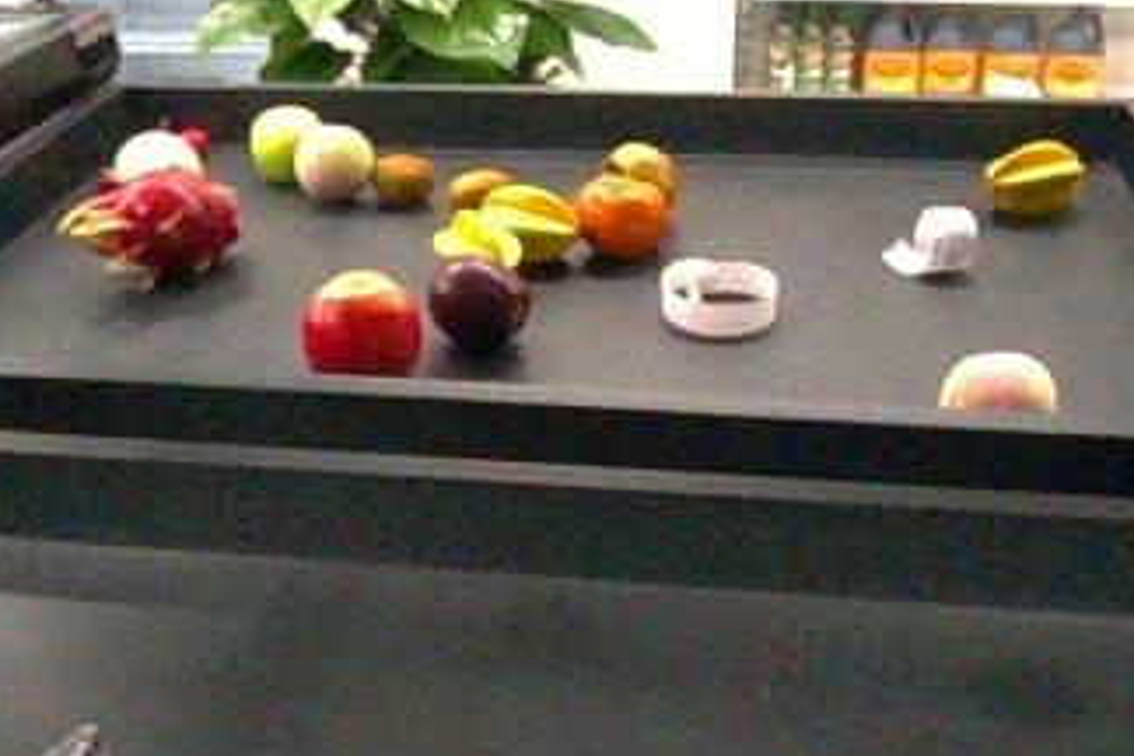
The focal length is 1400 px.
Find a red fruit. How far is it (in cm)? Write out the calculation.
Pixel: (169, 222)
Edges: (96, 251), (236, 204)
Size in the image = √((236 − 96)² + (251 − 204)²) = 148 px
Actual size ≈ 13.5 cm
Distance from the camera = focal length × actual size ÷ size in the image = 1400 × 13.5 ÷ 148 = 127.7 cm
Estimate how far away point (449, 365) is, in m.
1.124
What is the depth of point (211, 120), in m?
1.611
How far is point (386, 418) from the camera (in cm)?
94.5
